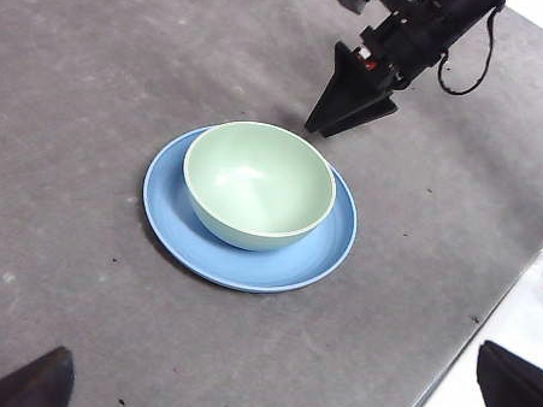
I'm trying to tell which is farther from the camera, the surface at (172, 324) or the surface at (527, 364).
The surface at (172, 324)
I'm trying to tell which is farther from the camera, the surface at (64, 394) or the surface at (373, 87).
The surface at (373, 87)
I'm trying to tell which is farther from the camera, the surface at (116, 69) or the surface at (411, 308).
The surface at (116, 69)
From this vantage point, how far off is the surface at (39, 34) in inches? Round it. Don't use digits.
Twenty-five inches
From the surface at (172, 324), how far is the surface at (64, 394) in inches? Round it. Don't use digits.
Thirteen inches
How far is the surface at (373, 87) located from the surface at (411, 308) in inches? Round it. Don't use digits.
Eight inches
